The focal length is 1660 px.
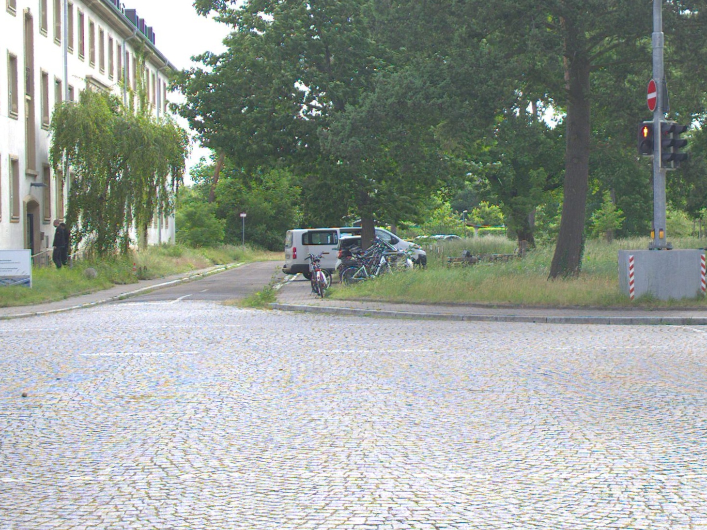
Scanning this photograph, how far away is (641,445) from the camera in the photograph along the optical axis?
463 inches

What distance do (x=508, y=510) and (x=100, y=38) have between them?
65.2m

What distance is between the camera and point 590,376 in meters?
17.4

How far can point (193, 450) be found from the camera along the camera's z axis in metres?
11.4

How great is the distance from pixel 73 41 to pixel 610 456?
56.1m

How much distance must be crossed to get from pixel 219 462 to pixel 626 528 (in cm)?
328

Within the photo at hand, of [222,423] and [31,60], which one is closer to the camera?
[222,423]

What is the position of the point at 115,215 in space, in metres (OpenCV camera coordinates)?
(-8.92, -1.84, 62.57)

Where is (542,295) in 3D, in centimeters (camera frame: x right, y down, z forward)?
(376, 59, 3290)

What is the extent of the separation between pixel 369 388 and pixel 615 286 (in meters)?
22.0

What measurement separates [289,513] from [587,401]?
6.26 metres

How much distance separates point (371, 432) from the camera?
1243 cm

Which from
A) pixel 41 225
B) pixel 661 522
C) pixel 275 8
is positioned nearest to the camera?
pixel 661 522

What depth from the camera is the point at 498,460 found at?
432 inches

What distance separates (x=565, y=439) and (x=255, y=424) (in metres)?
2.55

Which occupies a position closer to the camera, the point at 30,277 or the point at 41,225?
the point at 30,277

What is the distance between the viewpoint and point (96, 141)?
199 feet

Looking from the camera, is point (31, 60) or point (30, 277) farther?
point (31, 60)

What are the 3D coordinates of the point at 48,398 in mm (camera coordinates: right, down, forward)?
(-2846, 1235, 15572)

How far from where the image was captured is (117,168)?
203ft

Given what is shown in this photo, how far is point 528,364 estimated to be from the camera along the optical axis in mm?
19011

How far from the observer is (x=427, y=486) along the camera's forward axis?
994 cm

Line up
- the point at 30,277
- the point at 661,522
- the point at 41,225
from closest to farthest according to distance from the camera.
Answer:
the point at 661,522
the point at 30,277
the point at 41,225
